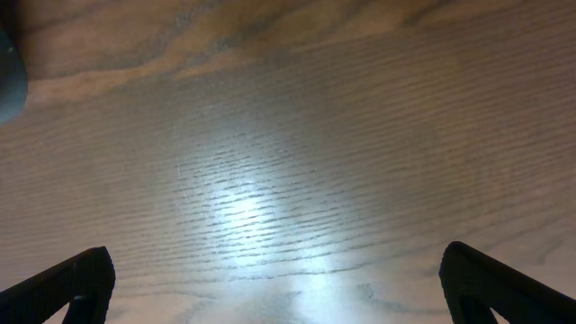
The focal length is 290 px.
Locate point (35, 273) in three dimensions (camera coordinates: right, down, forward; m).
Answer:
(-0.219, 0.099, 0.254)

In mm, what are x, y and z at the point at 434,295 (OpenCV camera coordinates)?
(118, 107, 229)

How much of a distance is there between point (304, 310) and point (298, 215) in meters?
0.092

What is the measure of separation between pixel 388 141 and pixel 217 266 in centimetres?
16.3

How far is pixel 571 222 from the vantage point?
0.652 ft

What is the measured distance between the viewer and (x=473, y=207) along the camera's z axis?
0.659 ft

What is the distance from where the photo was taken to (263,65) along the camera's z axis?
0.180m

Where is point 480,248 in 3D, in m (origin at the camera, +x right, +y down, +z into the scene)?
(0.142, 0.064, 0.211)

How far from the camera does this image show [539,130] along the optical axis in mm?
180

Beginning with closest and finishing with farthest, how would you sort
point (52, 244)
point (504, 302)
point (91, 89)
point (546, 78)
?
point (504, 302)
point (546, 78)
point (91, 89)
point (52, 244)

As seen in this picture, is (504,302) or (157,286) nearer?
(504,302)

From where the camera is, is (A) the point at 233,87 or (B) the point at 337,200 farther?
(B) the point at 337,200

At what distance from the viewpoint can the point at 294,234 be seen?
0.220m

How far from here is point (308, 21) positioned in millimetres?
170

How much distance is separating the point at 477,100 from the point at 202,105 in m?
0.172

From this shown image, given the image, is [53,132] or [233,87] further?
[53,132]

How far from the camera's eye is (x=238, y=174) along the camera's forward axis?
0.206 m

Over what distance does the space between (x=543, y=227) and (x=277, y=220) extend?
186 mm

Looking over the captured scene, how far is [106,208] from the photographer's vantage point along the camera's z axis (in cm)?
22.5

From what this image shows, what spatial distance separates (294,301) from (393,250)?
0.091m

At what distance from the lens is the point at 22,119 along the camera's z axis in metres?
0.205

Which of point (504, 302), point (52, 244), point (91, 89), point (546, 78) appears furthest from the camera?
point (52, 244)

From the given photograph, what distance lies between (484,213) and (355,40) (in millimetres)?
149
